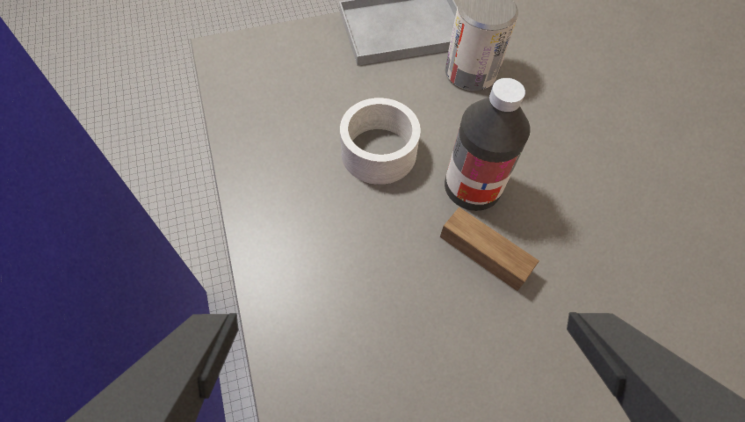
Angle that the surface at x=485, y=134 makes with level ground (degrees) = 56
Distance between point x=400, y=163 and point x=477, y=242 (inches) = 5.0
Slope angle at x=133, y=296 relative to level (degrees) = 90
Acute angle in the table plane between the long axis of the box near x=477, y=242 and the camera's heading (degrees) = 53
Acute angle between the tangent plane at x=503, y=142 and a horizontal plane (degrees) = 56
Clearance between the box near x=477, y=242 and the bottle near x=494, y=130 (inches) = 0.7
